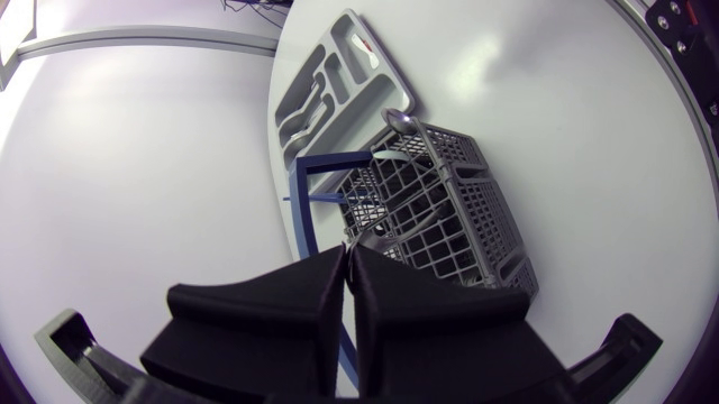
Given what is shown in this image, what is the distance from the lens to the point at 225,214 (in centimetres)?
68.9

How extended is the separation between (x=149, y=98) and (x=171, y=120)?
15.5 centimetres

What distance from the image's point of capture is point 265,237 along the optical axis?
72.5 centimetres

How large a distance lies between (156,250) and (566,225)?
0.823m

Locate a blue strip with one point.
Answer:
(346, 354)

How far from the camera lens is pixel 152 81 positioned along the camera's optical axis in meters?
0.727

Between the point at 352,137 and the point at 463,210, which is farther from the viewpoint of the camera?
the point at 352,137

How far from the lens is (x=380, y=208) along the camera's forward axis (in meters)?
0.255

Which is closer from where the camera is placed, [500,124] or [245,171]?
[500,124]

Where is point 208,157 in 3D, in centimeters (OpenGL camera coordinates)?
(-46.2, 8.3, -74.4)

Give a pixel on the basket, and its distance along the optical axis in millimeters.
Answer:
(449, 213), 194 millimeters

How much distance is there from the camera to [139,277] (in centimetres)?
45.5

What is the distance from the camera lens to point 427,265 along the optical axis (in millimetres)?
204

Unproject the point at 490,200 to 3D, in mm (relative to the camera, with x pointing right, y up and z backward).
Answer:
(143, -18, -229)

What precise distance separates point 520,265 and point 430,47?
311 millimetres

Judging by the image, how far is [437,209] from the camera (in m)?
0.199

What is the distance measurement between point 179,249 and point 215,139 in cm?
40.0

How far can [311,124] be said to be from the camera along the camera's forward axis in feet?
1.813

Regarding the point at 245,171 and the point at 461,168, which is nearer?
the point at 461,168
